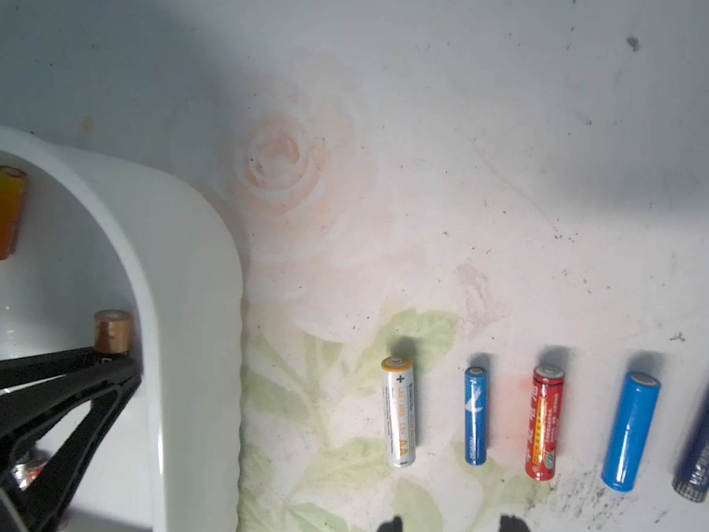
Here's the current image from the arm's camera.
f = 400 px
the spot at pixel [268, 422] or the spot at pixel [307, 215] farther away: the spot at pixel [268, 422]
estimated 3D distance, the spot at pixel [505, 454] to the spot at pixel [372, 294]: 4 inches
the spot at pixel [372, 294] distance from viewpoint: 7 inches
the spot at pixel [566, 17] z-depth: 5 inches
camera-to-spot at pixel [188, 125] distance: 8 inches
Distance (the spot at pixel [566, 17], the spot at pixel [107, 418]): 10 inches
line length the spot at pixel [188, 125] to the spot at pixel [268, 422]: 5 inches
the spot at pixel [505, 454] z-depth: 7 inches
